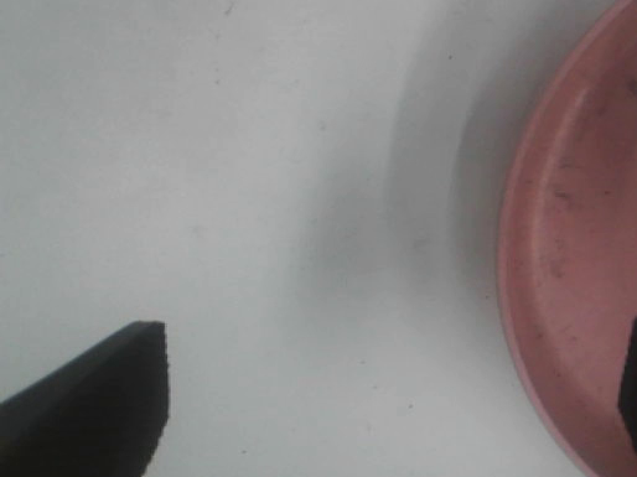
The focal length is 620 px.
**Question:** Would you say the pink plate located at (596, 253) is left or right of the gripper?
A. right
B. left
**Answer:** A

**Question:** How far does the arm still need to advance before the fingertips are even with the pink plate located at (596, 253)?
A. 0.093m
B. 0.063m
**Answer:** A

